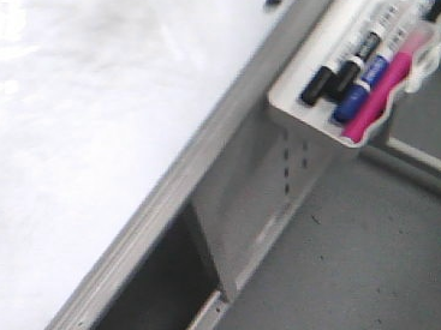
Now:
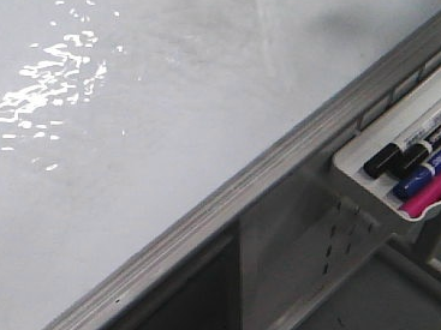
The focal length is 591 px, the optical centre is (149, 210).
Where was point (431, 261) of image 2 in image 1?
[390, 141]
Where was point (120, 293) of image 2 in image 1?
[78, 317]
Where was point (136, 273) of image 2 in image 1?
[89, 293]
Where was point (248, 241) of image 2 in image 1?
[200, 203]
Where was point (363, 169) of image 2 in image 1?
[300, 99]
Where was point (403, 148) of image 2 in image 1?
[335, 69]
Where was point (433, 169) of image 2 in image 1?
[367, 86]
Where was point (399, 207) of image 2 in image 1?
[340, 133]
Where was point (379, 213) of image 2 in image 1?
[322, 142]
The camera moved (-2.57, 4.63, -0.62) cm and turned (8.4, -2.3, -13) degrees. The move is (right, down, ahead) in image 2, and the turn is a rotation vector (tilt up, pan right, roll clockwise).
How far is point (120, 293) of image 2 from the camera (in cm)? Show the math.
Match in image 1: (78, 317)
Lens distortion: small
Corrected for the turn = (78, 317) rotated by (-8.4, 2.3, 13) degrees = (67, 391)
Parallax in y = 391 − 293 = 98 px
Pixels from centre = 391 − 210 = 181 px
Depth = (focal length × move down − pixels from centre × move ahead) ÷ parallax = (591 × 4.63 − 181 × (-0.62)) ÷ 98 = (2736.33 − (-112.22)) ÷ 98 = 2848.55 ÷ 98 = 29.1 cm
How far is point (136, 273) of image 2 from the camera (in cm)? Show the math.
Match in image 1: (89, 293)
Lens distortion: small
Corrected for the turn = (89, 293) rotated by (-8.4, 2.3, 13) degrees = (84, 369)
Parallax in y = 369 − 273 = 96 px
Pixels from centre = 369 − 210 = 159 px
Depth = (focal length × move down − pixels from centre × move ahead) ÷ parallax = (591 × 4.63 − 159 × (-0.62)) ÷ 96 = (2736.33 − (-98.58)) ÷ 96 = 2834.91 ÷ 96 = 29.5 cm
